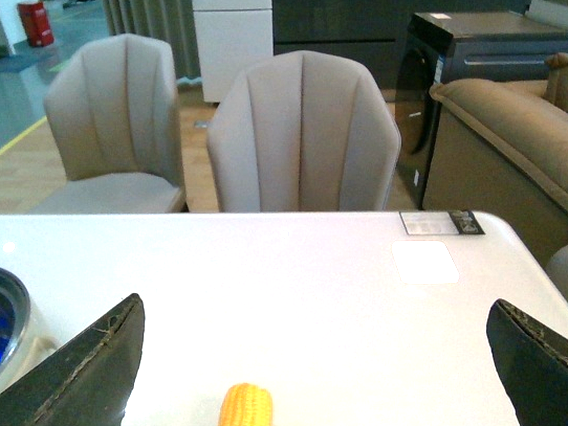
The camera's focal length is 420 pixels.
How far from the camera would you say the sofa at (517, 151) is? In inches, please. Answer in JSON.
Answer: {"answer_in": 48.3}
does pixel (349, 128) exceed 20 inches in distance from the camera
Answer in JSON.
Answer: {"answer": true}
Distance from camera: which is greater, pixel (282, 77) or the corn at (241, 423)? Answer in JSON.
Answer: {"answer": "pixel (282, 77)"}
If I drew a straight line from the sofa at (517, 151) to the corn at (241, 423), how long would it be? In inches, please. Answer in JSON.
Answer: {"answer_in": 46.4}
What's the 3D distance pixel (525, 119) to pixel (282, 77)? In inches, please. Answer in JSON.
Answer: {"answer_in": 29.7}
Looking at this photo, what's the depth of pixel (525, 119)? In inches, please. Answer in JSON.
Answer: {"answer_in": 49.0}
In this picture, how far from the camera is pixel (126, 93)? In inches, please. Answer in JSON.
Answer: {"answer_in": 53.2}
